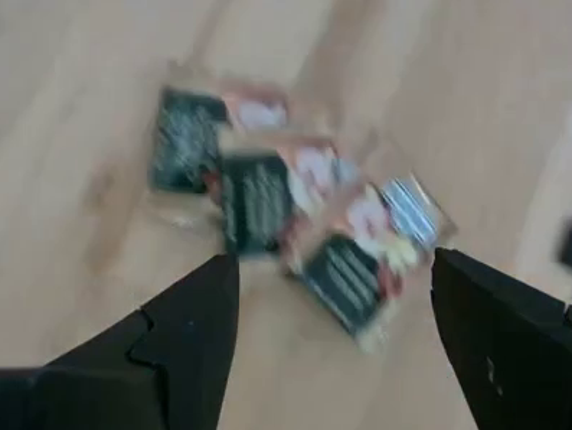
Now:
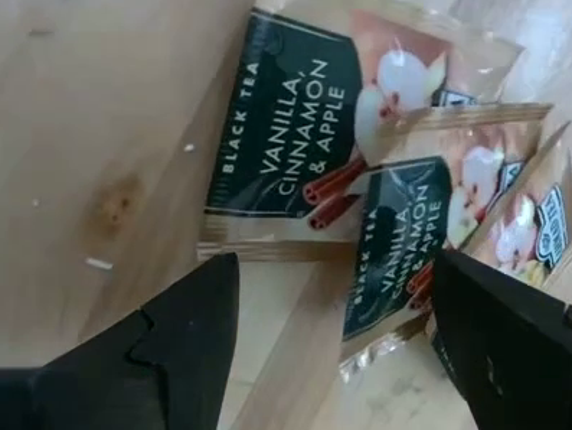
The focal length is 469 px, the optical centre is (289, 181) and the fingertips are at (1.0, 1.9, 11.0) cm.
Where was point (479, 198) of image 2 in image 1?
[319, 181]
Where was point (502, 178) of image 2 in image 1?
[339, 171]
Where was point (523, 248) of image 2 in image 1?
[377, 221]
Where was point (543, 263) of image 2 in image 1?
[407, 236]
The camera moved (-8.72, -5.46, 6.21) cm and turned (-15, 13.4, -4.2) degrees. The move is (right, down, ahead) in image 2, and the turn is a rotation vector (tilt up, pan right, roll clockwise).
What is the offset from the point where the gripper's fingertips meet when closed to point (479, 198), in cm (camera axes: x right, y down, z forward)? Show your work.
In image 1: (319, 181)
Lens distortion: small
Without the rotation = (319, 181) rotated by (15, -13.4, 4.2) degrees = (212, 52)
Parallax in x = 212 - 479 = -267 px
Pixels from centre = 212 - 289 = -77 px
Depth = (focal length * move right - pixels from centre * move ahead) / parallax = (469 * (-8.72) - (-77) * 6.21) / (-267) = (-4089.68 - (-478.17)) / (-267) = -3611.51 / (-267) = 13.5 cm
Right of the camera = (x - centre x) * depth / focal length = (479 - 289) * 13.5 / 469 = 5.5 cm
Down from the camera = (y - centre y) * depth / focal length = (198 - 181) * 13.5 / 469 = 0.5 cm
From the fingertips = (right, down, depth) - fingertips = (5.5, 0.5, 13.5) - (1.0, 1.9, 11.0) = (4.5, -1.4, 2.5) cm
Between the fingers? no
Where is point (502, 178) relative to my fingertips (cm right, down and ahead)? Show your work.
In image 1: (339, 171)
Lens distortion: small
Without the rotation = (339, 171) rotated by (15, -13.4, 4.2) degrees = (233, 44)
Parallax in x = 233 - 502 = -269 px
Pixels from centre = 233 - 289 = -56 px
Depth = (focal length * move right - pixels from centre * move ahead) / parallax = (469 * (-8.72) - (-56) * 6.21) / (-269) = (-4089.68 - (-347.76)) / (-269) = -3741.92 / (-269) = 13.9 cm
Right of the camera = (x - centre x) * depth / focal length = (502 - 289) * 13.9 / 469 = 6.3 cm
Down from the camera = (y - centre y) * depth / focal length = (178 - 181) * 13.9 / 469 = -0.1 cm
From the fingertips = (right, down, depth) - fingertips = (6.3, -0.1, 13.9) - (1.0, 1.9, 11.0) = (5.3, -2.0, 2.9) cm
Between the fingers? no
